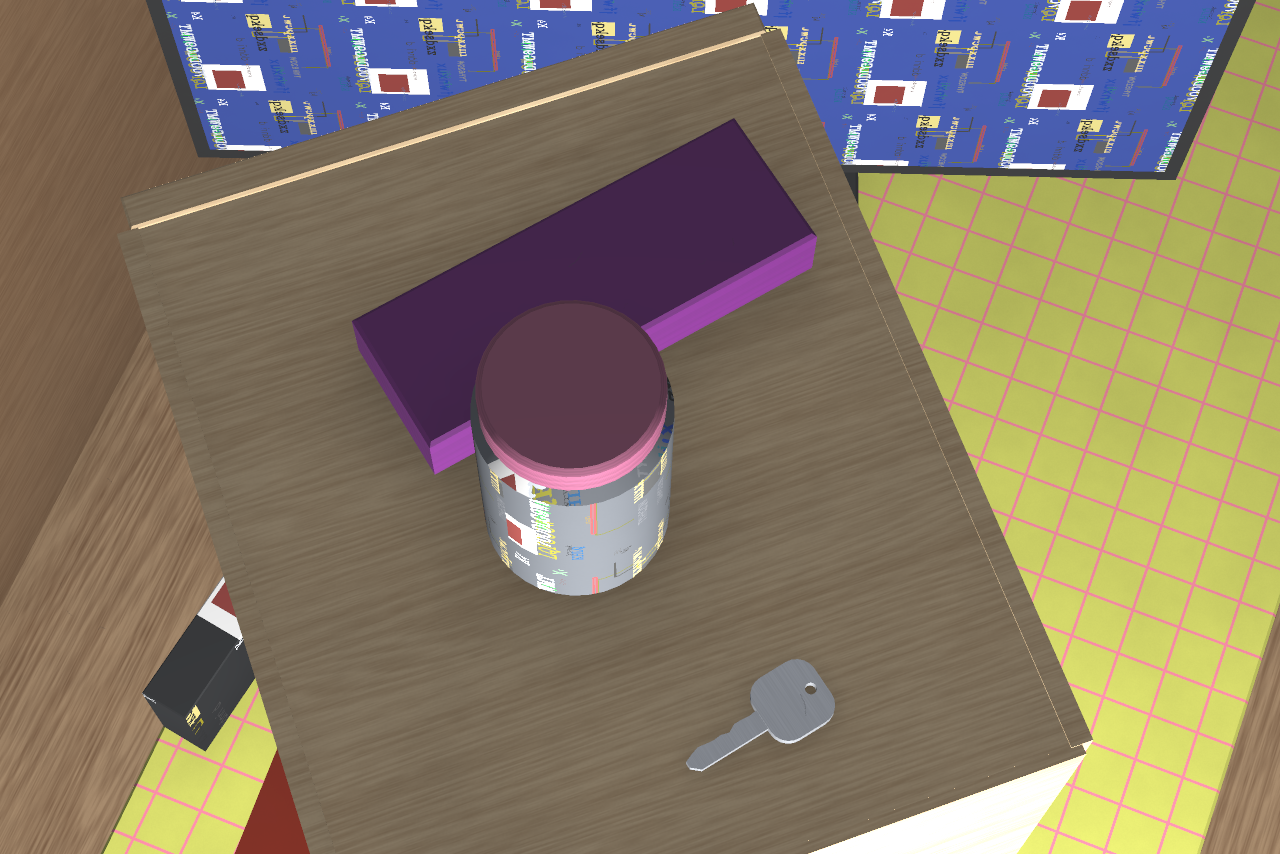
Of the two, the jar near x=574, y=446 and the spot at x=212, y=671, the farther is the spot at x=212, y=671.
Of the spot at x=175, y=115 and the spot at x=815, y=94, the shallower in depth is the spot at x=815, y=94.
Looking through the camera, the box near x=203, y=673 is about 1.36 m away.
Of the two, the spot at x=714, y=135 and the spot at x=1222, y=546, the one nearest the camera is the spot at x=714, y=135.
